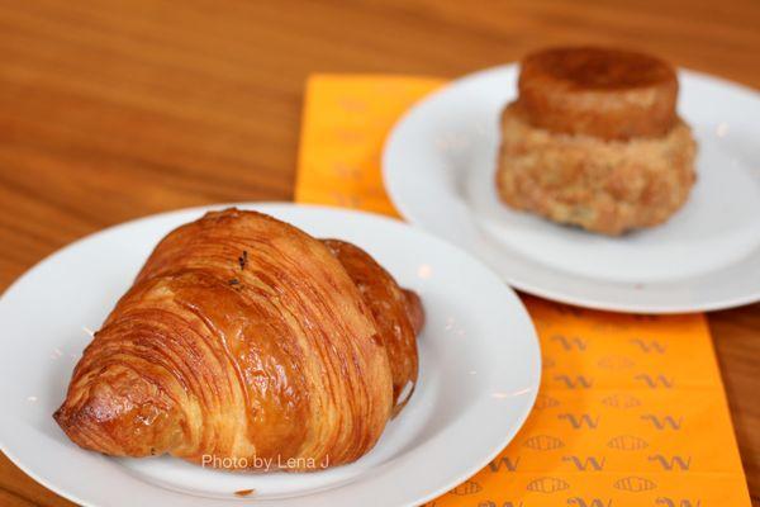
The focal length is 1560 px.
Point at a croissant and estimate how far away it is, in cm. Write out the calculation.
Position in the image: (248, 350)
Opposite edges: (69, 385), (423, 317)
Size in the image = √((423 − 69)² + (385 − 317)²) = 360 px
Physical size ≈ 13.0 cm
Distance = focal length × physical size / size in the image = 1560 × 13.0 / 360 = 56.3 cm
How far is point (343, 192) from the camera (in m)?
0.78
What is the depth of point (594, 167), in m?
0.72
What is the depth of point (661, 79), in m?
0.72
